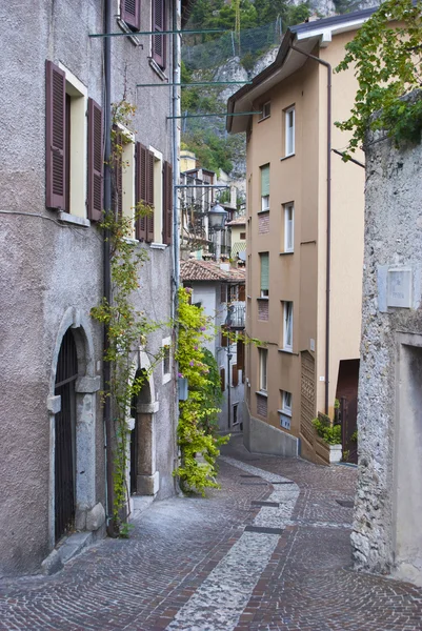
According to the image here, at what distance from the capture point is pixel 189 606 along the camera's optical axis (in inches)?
262

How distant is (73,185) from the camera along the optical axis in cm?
903

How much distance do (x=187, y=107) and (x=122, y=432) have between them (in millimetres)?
71125

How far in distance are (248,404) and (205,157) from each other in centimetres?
4621

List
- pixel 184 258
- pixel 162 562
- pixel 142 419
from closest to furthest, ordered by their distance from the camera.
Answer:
pixel 162 562 → pixel 142 419 → pixel 184 258

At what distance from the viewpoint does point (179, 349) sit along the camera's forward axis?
49.1 ft

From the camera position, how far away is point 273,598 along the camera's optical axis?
6.84 m

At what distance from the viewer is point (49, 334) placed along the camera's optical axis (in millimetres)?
7922

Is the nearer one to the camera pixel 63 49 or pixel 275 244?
pixel 63 49

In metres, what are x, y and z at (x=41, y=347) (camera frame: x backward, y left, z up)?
(-7.65, 1.76, -0.33)

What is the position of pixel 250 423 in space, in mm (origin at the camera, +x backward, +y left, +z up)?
(-25844, -1399, -3774)

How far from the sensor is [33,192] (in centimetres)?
746

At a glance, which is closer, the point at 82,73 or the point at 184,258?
the point at 82,73

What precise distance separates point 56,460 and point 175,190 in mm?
7654

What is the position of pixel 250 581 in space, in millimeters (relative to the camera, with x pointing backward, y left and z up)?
(-7609, -412, -2737)

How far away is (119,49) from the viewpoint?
428 inches

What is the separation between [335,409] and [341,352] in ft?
4.89

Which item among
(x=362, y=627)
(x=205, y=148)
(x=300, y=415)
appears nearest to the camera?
(x=362, y=627)

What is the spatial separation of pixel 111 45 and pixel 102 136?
4.44ft

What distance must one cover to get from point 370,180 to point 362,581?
13.1 ft

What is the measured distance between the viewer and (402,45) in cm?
747

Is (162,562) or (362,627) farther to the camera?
(162,562)

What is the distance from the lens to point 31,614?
6156 mm
